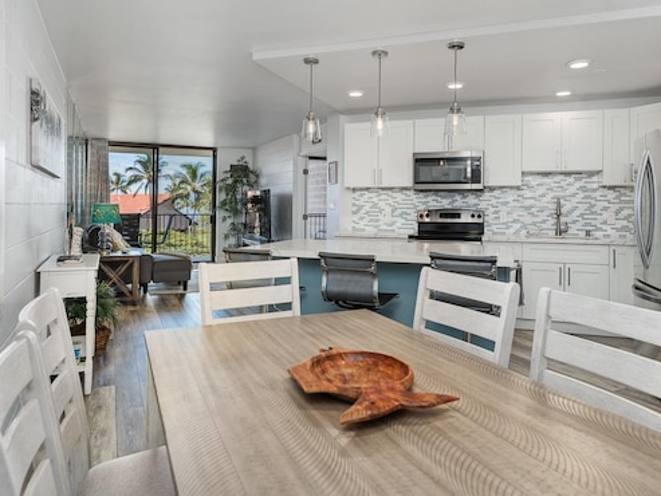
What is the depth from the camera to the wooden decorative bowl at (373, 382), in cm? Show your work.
Opposite edges: (288, 370), (458, 399)
Physical size across the line of sight ≈ 39.9 cm
Size in the image = √((458 − 288)² + (399 − 370)²) = 172 px
Focal length ≈ 480 px
Depth = focal length × physical size ÷ size in the image = 480 × 39.9 ÷ 172 = 111.3 cm
